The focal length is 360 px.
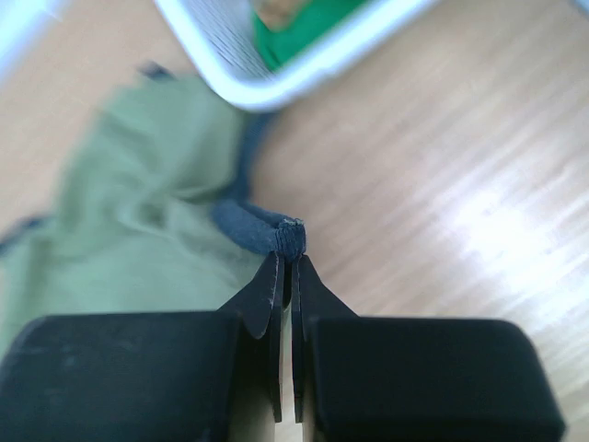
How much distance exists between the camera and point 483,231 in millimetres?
273

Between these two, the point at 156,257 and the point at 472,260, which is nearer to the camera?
the point at 472,260

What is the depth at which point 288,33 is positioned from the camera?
26.8 centimetres

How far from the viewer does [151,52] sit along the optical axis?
35.3 centimetres

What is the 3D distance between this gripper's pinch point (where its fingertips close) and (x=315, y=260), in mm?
159

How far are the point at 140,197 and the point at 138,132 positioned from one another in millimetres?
60

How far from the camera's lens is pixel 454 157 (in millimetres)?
280

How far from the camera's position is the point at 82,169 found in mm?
346

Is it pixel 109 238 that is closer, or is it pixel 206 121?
pixel 206 121

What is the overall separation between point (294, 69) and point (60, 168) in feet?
1.00

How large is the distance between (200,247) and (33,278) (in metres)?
0.20

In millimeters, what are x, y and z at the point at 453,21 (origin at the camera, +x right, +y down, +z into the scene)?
(124, -157, 282)

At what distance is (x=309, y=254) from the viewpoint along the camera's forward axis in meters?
0.31

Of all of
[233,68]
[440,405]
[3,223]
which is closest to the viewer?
[440,405]

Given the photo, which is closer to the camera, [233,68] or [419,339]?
[419,339]

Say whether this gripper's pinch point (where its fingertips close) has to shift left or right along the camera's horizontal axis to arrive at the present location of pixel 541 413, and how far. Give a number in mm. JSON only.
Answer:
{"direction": "right", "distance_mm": 23}

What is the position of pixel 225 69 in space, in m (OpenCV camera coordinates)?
(-0.044, -0.093, 0.222)

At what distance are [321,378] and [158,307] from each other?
1.090ft

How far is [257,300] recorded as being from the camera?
0.09 metres

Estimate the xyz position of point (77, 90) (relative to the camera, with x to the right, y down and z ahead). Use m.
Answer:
(-0.230, -0.137, 0.376)

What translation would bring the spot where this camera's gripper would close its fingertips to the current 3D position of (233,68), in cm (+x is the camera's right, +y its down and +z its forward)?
(-3.8, -11.6, 8.3)

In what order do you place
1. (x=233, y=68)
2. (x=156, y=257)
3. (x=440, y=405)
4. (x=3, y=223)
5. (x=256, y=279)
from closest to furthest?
(x=440, y=405) < (x=256, y=279) < (x=233, y=68) < (x=156, y=257) < (x=3, y=223)

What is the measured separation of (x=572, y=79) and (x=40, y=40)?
0.51m

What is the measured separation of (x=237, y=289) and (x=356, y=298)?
0.326ft

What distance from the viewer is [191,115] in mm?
308

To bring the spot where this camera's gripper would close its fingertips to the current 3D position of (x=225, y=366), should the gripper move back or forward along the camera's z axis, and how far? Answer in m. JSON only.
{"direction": "back", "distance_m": 0.113}

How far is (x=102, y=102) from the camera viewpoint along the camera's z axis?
0.37m
